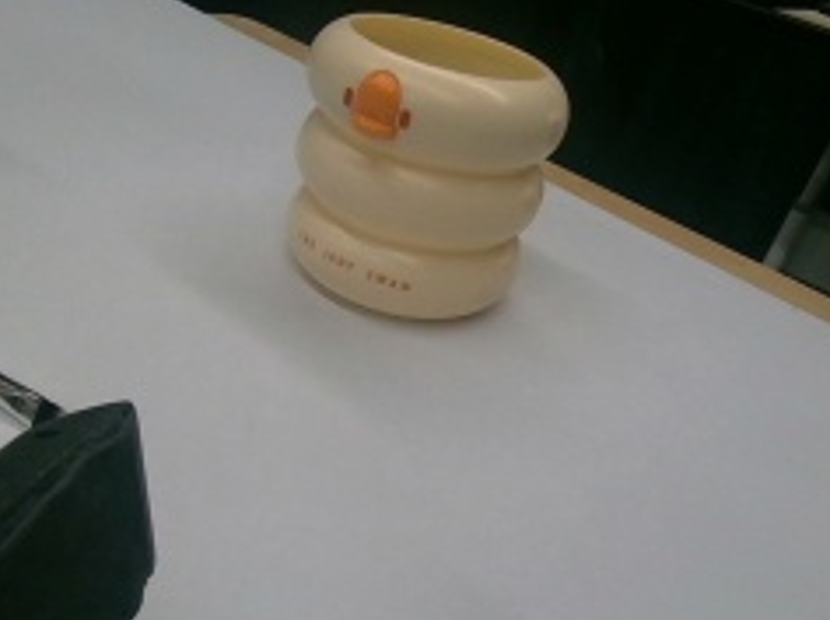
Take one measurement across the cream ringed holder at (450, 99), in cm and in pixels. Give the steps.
True size ≈ 9.7 cm
Edges: (310, 67), (567, 124)
Apparent size = √((567 - 310)² + (124 - 67)²) = 263 px
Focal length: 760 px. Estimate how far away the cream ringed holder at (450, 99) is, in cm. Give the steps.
Distance = focal length × true size / apparent size = 760 × 9.7 / 263 = 28.0 cm
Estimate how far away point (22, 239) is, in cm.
29.7
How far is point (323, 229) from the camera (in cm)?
30.2
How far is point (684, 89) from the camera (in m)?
1.74
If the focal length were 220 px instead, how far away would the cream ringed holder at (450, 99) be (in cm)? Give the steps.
Distance = focal length × true size / apparent size = 220 × 9.7 / 263 = 8.1 cm
